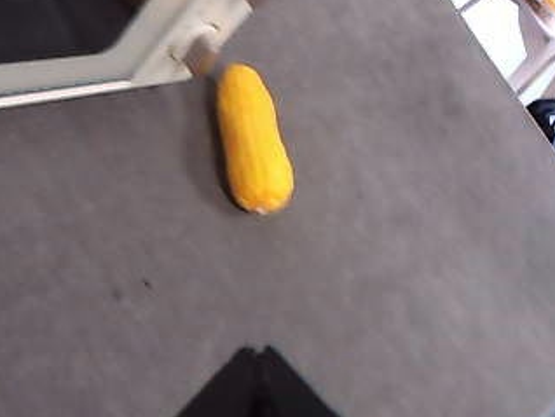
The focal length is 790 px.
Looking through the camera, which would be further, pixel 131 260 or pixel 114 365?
pixel 131 260

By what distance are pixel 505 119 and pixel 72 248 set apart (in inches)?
23.17

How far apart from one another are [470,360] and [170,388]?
292mm

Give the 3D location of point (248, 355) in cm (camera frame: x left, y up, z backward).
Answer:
(0.5, -2.4, -12.8)

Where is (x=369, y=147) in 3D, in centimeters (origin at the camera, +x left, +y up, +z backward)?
(-8.5, 5.7, -74.1)

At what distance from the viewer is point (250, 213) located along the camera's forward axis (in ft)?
2.00

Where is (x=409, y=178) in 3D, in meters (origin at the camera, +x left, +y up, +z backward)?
(-0.125, 0.028, -0.754)

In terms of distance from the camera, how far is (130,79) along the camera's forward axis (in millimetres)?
549

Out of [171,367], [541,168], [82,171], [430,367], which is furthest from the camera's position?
[541,168]

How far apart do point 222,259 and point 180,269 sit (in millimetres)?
39

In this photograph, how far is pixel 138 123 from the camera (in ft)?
1.92

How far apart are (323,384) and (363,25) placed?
430 mm

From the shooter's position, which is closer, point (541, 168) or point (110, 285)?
point (110, 285)

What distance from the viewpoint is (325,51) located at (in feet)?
2.56

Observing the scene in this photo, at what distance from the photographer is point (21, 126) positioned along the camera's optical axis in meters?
0.53

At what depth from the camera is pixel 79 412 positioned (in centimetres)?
45.0

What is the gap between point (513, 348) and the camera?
716 millimetres

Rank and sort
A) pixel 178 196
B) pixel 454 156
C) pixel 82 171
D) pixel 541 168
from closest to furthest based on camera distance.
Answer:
pixel 82 171 → pixel 178 196 → pixel 454 156 → pixel 541 168

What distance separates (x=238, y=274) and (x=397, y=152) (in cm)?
26.1

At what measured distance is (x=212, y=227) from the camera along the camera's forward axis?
1.897ft

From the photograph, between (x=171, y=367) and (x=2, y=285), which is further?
(x=171, y=367)

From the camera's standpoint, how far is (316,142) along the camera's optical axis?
70.1cm

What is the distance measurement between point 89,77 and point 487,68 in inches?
22.93
